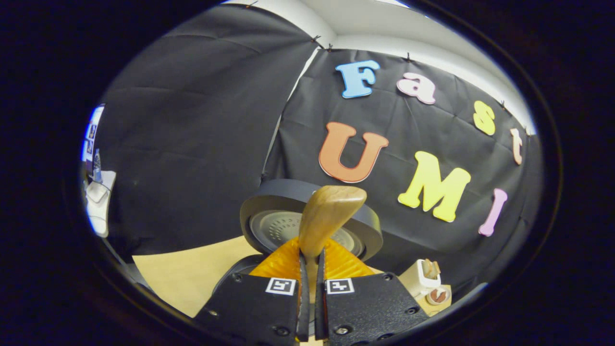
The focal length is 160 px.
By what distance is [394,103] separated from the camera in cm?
65.9

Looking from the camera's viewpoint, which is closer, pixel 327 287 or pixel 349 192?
pixel 327 287

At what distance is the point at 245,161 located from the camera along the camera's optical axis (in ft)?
2.649

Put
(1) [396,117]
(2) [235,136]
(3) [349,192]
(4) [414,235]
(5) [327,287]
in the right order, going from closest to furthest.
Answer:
(5) [327,287]
(3) [349,192]
(4) [414,235]
(1) [396,117]
(2) [235,136]

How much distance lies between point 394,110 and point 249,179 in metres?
0.907

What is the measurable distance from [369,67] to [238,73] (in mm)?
783

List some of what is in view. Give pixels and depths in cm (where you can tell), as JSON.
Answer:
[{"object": "chopstick holder", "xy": [425, 276]}, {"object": "wooden spoon", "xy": [326, 216], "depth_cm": 8.8}]

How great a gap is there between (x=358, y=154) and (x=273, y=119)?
19.86 inches

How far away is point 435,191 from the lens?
571mm

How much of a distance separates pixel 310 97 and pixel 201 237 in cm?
119.9

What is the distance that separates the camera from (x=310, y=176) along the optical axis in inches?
30.88

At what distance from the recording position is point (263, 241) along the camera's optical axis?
0.836 ft

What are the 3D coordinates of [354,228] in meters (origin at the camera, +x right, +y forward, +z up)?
(0.049, 0.154, -0.065)

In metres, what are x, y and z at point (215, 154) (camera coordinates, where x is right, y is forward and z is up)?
(-0.542, 0.775, 0.146)

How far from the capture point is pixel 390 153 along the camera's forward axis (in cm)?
67.9

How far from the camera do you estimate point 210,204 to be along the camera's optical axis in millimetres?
813

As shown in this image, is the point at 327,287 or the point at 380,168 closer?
the point at 327,287

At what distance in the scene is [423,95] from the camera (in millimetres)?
573
